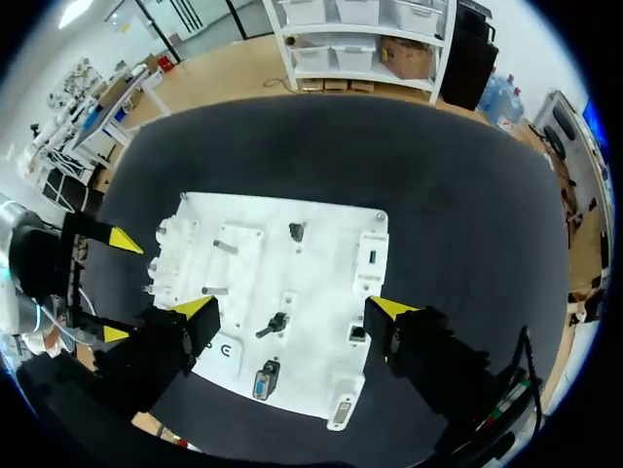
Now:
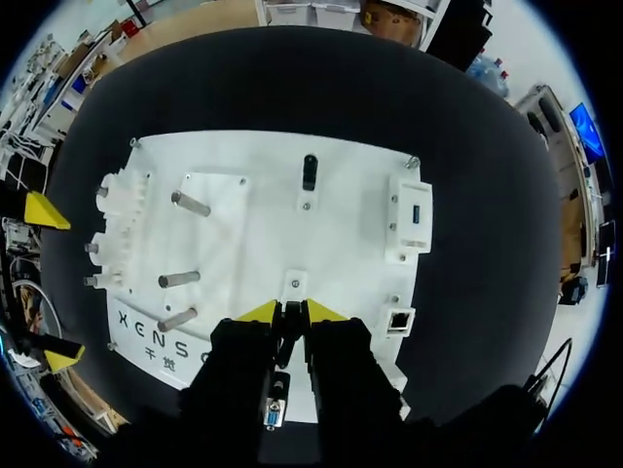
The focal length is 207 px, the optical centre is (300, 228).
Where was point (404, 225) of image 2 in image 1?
[362, 265]
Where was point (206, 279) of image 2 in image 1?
[232, 294]
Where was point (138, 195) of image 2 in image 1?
[188, 236]
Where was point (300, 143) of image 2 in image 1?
[298, 208]
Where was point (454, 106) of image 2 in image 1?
[432, 156]
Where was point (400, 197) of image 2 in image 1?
[361, 245]
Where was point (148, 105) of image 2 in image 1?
[191, 163]
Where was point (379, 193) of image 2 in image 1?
[351, 241]
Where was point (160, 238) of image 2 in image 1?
[202, 266]
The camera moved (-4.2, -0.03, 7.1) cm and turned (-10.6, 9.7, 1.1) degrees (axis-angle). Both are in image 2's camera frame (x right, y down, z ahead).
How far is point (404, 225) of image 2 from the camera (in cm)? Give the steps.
Match in image 1: (362, 265)
Lens distortion: too large to triangulate
Depth by eye ~ 11.9 cm
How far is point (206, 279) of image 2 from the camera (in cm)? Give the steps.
Match in image 1: (232, 294)
Lens distortion: too large to triangulate
Depth by eye ~ 13.7 cm
